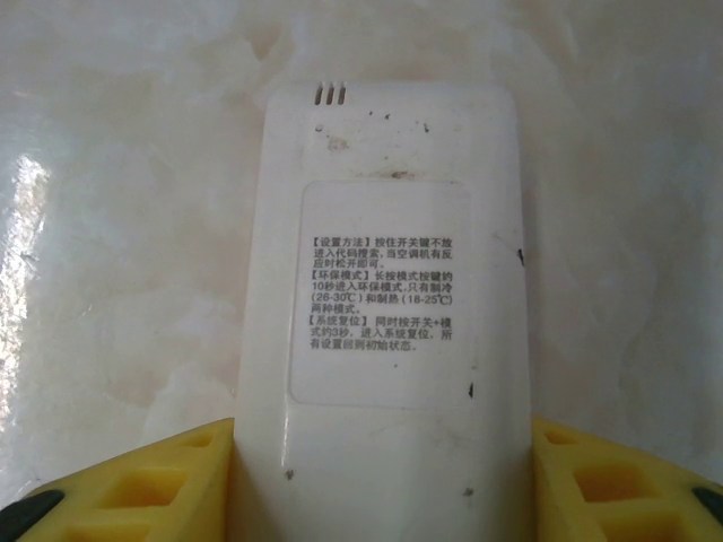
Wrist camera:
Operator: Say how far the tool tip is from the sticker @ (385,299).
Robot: 1.3 inches
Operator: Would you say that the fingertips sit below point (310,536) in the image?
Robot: no
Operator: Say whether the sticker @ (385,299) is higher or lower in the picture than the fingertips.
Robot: higher
